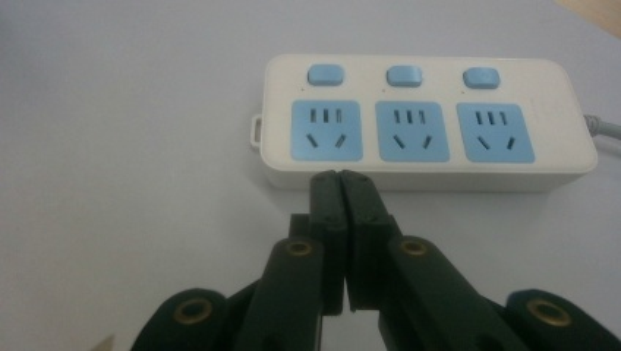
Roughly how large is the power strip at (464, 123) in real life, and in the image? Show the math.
True size ≈ 17.8 cm
Opposite edges: (254, 120), (585, 126)
Size in the image = sqrt((585 - 254)^2 + (126 - 120)^2) = 331 px
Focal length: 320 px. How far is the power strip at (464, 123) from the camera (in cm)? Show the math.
Distance from the camera = focal length * true size / size in the image = 320 * 17.8 / 331 = 17.2 cm
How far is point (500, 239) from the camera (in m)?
0.170
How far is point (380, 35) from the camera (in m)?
0.222
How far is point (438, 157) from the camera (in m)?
0.154
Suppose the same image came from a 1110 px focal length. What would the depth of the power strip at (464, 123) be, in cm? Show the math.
Distance from the camera = focal length * true size / size in the image = 1110 * 17.8 / 331 = 59.7 cm
